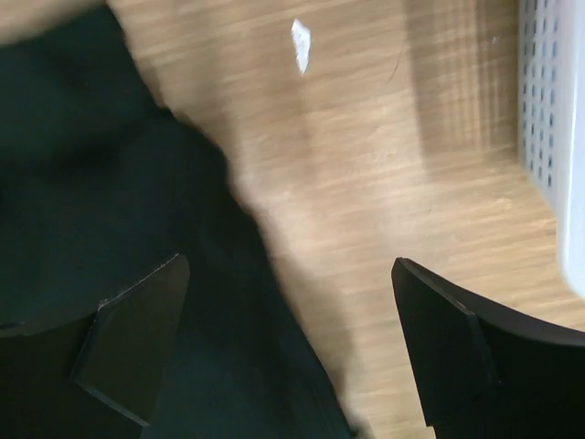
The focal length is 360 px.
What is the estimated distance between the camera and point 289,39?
21.3 centimetres

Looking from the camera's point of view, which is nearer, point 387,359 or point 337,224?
point 337,224

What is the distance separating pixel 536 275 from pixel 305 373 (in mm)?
200

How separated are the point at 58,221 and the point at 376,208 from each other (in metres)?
0.23

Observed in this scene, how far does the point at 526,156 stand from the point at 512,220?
58mm

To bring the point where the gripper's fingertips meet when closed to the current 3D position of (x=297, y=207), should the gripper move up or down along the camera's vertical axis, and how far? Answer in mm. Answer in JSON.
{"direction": "up", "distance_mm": 26}

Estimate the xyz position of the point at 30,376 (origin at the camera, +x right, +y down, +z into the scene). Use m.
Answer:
(-0.046, 0.027, 0.061)

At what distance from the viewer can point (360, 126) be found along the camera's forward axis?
0.761 ft

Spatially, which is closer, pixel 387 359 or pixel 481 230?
pixel 481 230

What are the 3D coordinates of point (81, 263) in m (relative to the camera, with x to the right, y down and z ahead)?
(-0.159, 0.033, 0.265)

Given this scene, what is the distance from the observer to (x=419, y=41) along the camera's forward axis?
0.699 feet

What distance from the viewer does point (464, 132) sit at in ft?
0.77

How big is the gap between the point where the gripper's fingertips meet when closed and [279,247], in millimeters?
116

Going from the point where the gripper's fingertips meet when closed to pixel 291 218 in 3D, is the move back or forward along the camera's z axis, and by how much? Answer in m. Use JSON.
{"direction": "forward", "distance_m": 0.107}

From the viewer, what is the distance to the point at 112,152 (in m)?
0.24

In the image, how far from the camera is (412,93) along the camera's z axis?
0.736ft

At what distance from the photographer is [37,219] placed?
25.7 centimetres

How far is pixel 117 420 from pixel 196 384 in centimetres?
21.5

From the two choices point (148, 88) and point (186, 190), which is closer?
point (148, 88)

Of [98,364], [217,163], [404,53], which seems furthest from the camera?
[217,163]

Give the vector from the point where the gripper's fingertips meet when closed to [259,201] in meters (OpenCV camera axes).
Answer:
(-0.022, -0.030, 0.103)

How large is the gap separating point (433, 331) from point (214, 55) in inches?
7.68

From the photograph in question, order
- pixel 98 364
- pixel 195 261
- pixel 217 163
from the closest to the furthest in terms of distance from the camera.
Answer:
pixel 98 364, pixel 217 163, pixel 195 261

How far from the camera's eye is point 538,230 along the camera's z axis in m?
0.26

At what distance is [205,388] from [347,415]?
138 millimetres

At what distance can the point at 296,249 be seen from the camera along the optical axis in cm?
26.6

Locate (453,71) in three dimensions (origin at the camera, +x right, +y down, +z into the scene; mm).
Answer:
(99, -91, 219)
